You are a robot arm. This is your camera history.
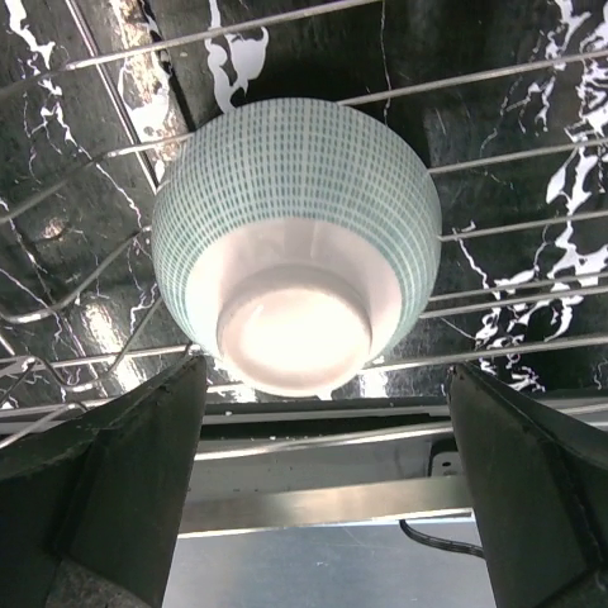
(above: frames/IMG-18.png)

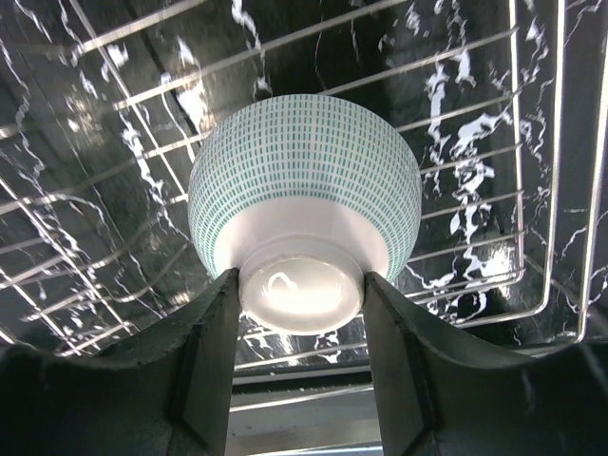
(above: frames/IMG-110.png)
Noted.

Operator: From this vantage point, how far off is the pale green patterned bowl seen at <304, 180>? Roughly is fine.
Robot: Roughly 13 centimeters
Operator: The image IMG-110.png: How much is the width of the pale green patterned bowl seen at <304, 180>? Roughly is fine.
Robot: Roughly 8 centimeters
